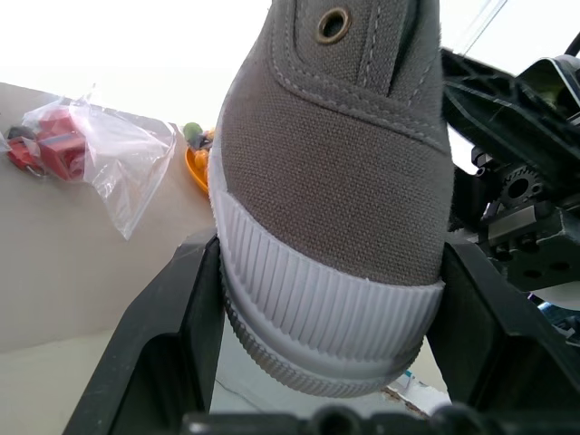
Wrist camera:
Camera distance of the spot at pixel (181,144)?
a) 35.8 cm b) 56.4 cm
b) 56.4 cm
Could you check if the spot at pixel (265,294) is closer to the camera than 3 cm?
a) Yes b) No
b) No
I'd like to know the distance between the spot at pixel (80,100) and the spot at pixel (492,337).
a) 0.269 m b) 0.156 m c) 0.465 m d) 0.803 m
c) 0.465 m
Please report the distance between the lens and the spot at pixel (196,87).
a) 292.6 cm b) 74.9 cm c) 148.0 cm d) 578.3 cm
b) 74.9 cm
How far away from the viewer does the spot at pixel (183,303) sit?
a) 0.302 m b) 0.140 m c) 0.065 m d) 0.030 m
c) 0.065 m
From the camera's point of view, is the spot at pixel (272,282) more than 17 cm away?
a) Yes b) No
b) No
